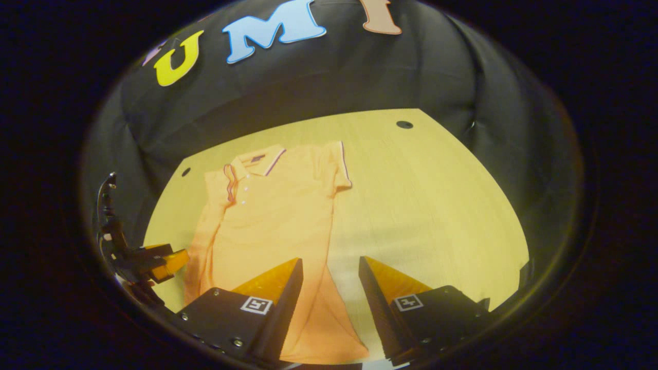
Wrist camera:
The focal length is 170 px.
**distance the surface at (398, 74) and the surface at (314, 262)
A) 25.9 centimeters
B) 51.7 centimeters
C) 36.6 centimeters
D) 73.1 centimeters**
D)

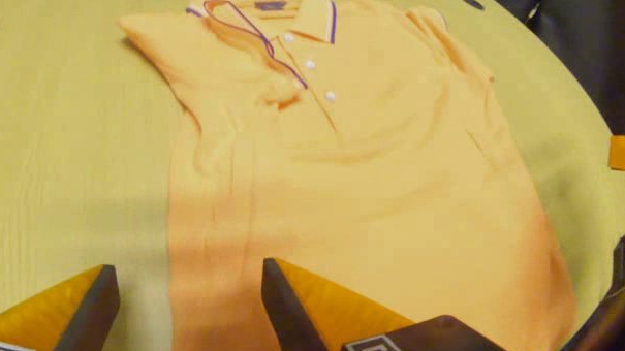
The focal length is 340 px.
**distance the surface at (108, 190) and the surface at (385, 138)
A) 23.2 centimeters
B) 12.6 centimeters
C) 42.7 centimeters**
A)

